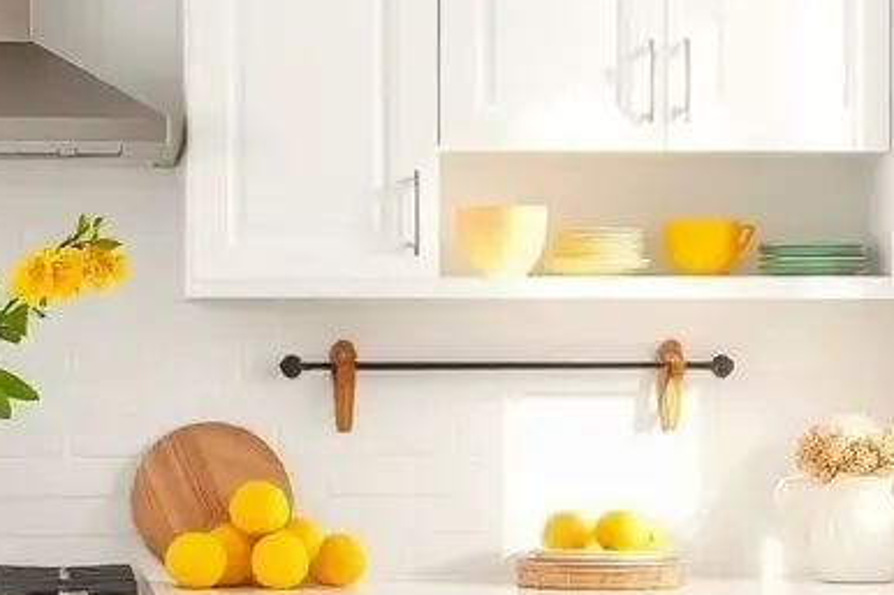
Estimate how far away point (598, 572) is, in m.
4.891
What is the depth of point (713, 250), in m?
5.086
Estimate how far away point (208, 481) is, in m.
5.156
